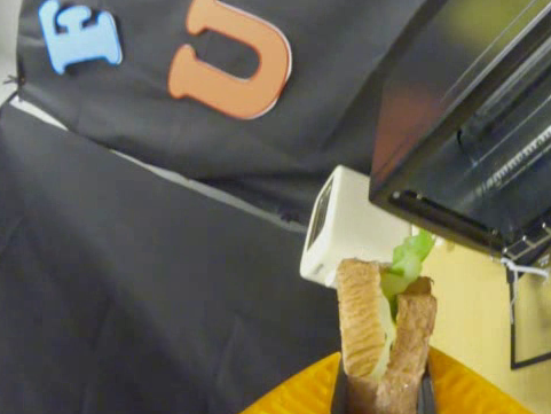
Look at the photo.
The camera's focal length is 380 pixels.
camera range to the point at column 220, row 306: 35.5 in
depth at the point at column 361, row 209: 21.1 in
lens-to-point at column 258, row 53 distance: 28.0 in
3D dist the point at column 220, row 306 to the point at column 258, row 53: 26.3 in
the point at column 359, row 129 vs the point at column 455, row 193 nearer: The point at column 455, row 193
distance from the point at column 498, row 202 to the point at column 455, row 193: 2.0 in
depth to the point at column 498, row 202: 11.5 in
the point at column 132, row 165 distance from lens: 39.6 in
